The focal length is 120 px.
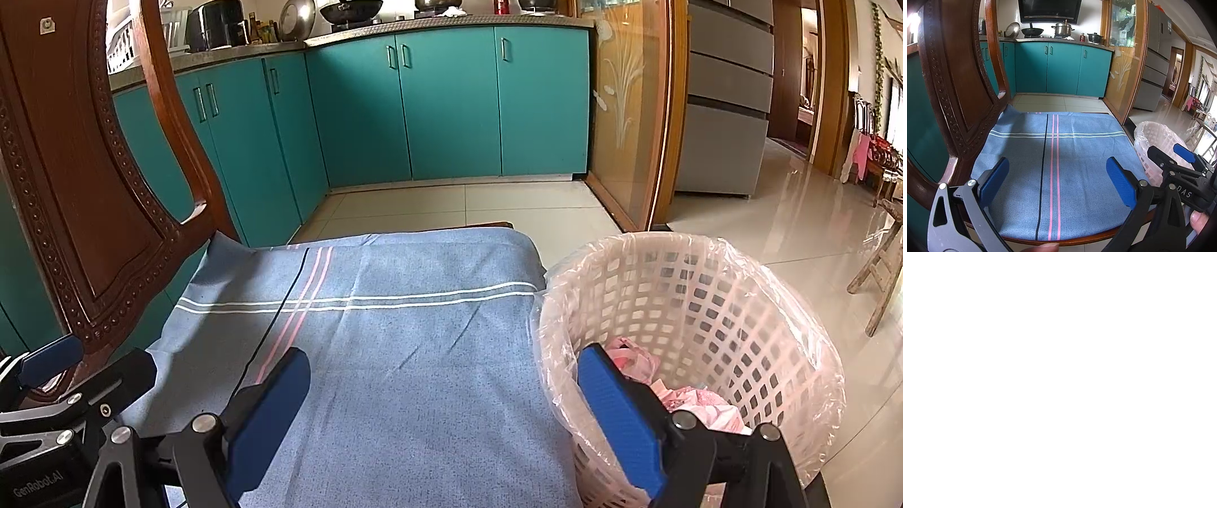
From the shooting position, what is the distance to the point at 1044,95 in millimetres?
1610

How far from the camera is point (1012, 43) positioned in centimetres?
107.8

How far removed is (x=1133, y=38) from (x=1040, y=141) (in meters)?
1.38

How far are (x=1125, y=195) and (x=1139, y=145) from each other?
0.875ft

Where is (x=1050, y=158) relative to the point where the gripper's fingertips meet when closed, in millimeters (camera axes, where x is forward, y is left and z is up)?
(149, 16, -46)

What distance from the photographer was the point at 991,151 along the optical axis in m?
0.28

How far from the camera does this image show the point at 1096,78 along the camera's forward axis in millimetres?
1481

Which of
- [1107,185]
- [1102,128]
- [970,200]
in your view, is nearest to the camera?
[970,200]

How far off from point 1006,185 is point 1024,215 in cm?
7.6

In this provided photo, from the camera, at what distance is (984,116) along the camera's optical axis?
0.782 ft

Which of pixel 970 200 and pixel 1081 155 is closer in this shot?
pixel 970 200

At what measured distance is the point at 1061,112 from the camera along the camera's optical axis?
0.43 meters

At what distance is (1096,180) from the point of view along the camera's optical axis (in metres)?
0.23

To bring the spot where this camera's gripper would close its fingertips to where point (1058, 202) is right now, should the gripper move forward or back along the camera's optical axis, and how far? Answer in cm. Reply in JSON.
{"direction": "forward", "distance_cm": 5.9}

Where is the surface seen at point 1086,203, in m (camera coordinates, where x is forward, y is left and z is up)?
(0.187, -0.056, -0.150)

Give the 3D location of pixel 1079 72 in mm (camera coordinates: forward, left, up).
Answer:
(1438, -289, 684)

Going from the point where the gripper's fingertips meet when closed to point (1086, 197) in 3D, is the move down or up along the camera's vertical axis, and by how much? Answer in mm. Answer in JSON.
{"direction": "down", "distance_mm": 108}

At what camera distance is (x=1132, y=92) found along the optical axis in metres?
0.97

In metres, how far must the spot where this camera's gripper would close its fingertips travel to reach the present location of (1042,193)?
0.13

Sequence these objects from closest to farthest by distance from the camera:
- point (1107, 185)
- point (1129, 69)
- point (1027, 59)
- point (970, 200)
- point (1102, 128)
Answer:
point (970, 200)
point (1107, 185)
point (1102, 128)
point (1129, 69)
point (1027, 59)

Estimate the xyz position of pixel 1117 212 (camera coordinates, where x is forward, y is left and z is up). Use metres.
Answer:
(0.159, -0.117, -0.170)

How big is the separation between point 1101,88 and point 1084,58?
0.50 meters

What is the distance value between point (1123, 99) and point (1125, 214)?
4.140ft

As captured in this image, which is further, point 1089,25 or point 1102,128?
point 1089,25

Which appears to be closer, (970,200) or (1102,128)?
(970,200)

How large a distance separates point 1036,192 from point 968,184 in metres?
0.17

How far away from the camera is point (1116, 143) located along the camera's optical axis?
324mm
